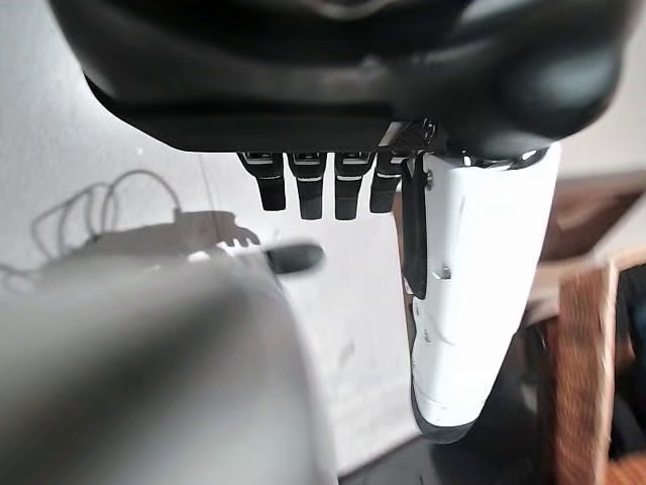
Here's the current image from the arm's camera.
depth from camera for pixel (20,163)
~46.5 centimetres
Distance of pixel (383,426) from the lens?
~66.3 centimetres
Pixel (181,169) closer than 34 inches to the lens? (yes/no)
yes
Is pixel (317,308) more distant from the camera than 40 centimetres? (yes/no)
yes
